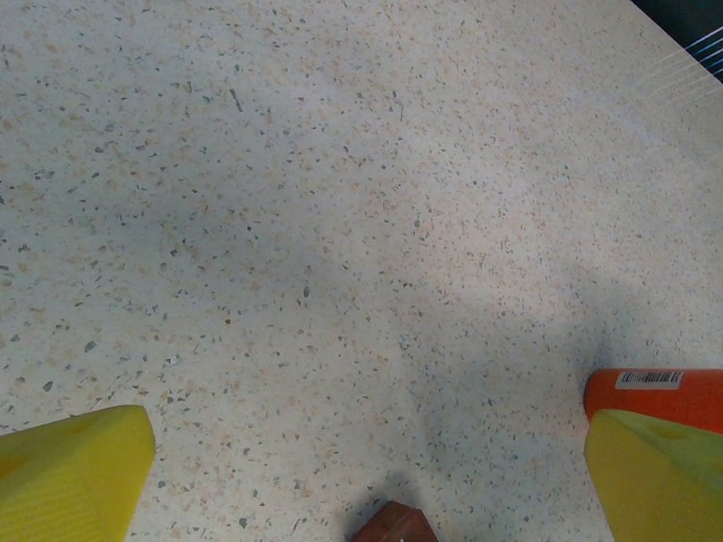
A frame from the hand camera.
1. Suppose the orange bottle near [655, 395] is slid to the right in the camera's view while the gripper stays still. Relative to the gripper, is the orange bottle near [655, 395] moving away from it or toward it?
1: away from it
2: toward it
1
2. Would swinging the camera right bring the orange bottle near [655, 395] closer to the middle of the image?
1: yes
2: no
1
